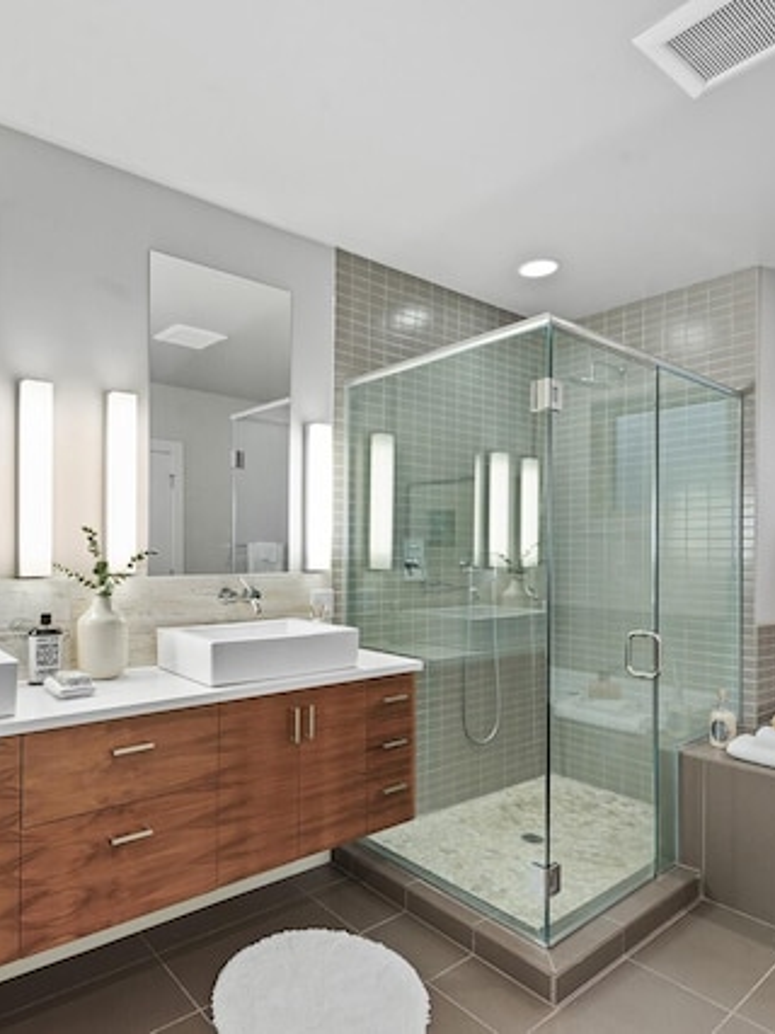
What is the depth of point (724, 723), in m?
2.746
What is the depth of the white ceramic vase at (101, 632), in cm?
201.6
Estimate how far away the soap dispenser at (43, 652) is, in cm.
197.3
